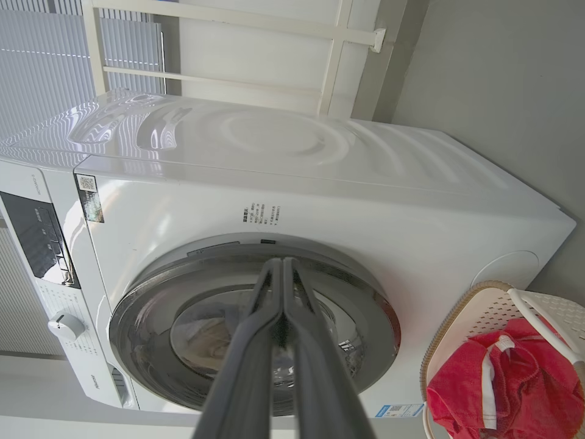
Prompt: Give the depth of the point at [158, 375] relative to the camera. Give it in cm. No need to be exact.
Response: 51 cm

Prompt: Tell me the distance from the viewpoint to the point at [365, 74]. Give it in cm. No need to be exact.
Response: 127 cm

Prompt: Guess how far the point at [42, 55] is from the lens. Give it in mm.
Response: 1026 mm

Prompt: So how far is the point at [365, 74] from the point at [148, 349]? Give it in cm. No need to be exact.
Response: 125 cm

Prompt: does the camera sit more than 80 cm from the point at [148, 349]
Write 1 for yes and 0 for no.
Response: 0

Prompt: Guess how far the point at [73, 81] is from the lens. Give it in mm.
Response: 1085 mm

